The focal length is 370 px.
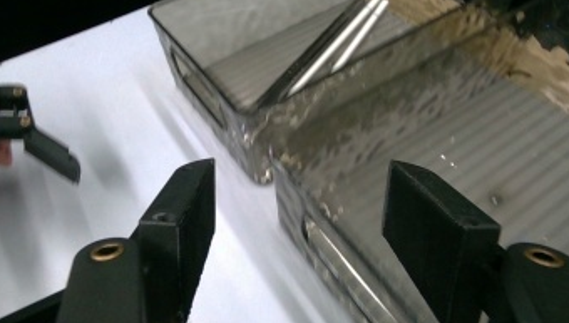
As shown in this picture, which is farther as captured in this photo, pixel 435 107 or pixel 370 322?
pixel 435 107

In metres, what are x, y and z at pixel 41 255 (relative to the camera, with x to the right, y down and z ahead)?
(-0.170, 0.065, 0.243)

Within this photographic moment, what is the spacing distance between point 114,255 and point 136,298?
14 millimetres

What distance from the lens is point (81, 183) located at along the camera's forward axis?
0.914ft

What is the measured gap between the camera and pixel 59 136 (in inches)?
12.20

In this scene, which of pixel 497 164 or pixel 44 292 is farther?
pixel 497 164

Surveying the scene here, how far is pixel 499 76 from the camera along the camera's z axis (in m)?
0.321

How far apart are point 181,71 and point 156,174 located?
0.282ft

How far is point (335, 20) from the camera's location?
1.260 ft

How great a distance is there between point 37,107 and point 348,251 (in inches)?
12.97

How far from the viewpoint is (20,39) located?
1.358ft

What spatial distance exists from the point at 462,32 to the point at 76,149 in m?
0.329

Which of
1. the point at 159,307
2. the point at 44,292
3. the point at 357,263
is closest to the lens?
the point at 159,307

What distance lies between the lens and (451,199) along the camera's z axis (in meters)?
0.081

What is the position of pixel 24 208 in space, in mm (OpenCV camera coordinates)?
(-200, 36, 267)

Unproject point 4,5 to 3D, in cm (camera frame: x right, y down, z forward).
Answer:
(-32.2, -17.9, 39.6)

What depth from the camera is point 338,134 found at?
22.8cm

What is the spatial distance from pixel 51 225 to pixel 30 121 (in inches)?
3.16

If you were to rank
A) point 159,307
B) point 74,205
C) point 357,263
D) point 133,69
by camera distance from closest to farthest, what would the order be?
point 159,307
point 357,263
point 74,205
point 133,69

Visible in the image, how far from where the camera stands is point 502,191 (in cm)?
25.5

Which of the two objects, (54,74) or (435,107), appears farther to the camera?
(54,74)

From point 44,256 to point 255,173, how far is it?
15.8cm

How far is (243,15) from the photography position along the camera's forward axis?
0.341 meters
